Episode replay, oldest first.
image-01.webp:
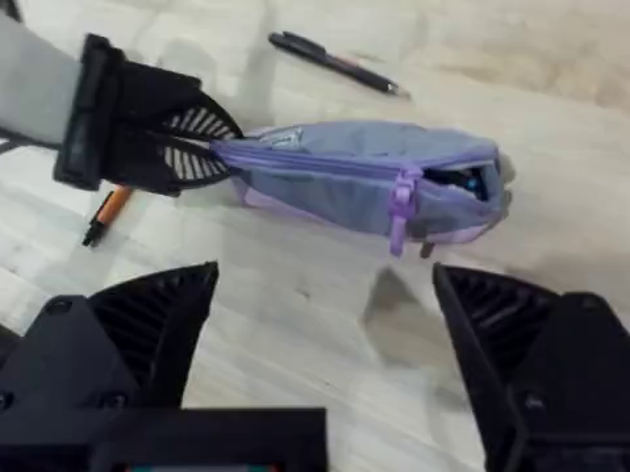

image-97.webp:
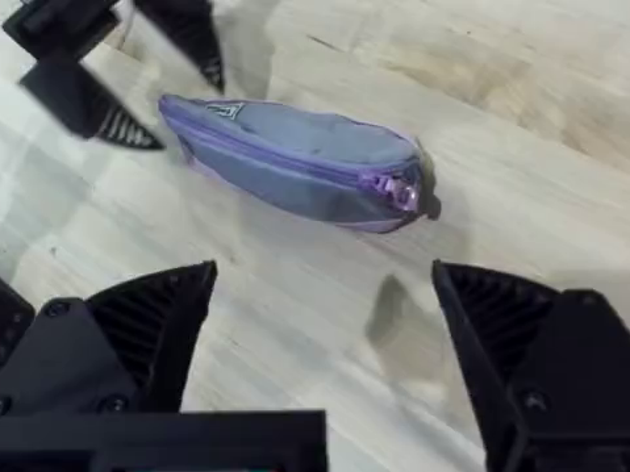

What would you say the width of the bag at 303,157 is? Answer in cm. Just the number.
7.8
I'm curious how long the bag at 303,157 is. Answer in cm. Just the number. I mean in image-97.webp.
21.0
